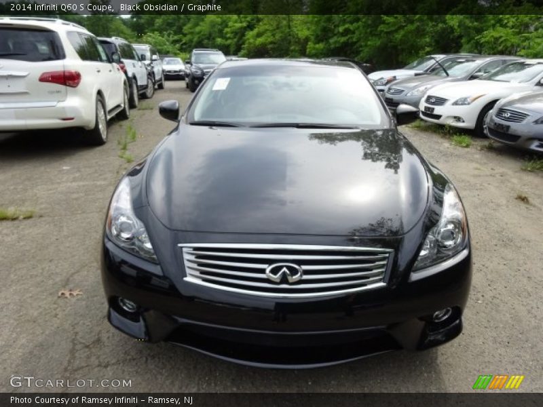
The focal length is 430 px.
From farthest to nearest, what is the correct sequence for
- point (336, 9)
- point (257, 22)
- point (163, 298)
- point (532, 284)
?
1. point (257, 22)
2. point (336, 9)
3. point (532, 284)
4. point (163, 298)

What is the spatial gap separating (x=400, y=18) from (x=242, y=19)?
24715 millimetres

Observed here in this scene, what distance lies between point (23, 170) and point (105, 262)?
4.09 metres

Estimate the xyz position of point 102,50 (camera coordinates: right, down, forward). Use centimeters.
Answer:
(-298, -271, 765)

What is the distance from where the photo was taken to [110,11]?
164ft

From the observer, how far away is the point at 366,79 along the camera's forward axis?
12.1 ft

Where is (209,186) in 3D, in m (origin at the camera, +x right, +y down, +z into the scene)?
(-0.32, -0.09, 2.20)

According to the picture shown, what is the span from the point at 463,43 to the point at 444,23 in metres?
1.40

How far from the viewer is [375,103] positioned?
3.32m

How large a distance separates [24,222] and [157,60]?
1340cm

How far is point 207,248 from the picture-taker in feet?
6.09

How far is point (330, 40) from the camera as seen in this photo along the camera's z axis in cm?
2605

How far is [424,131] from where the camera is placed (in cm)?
838

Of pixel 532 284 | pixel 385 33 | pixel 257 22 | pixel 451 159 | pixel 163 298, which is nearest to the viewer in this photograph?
pixel 163 298

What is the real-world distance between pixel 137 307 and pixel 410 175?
1.55 meters

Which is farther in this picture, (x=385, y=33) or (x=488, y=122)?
(x=385, y=33)

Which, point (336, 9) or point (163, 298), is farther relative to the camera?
point (336, 9)

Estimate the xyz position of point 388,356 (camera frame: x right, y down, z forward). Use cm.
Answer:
(61, 80, 225)

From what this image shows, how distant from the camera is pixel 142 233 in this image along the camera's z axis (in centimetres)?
199

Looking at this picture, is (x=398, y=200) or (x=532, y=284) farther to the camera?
(x=532, y=284)

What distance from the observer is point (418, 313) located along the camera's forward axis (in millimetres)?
1862

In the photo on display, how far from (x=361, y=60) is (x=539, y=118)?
19.1m

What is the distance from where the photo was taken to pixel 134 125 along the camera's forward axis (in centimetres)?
853
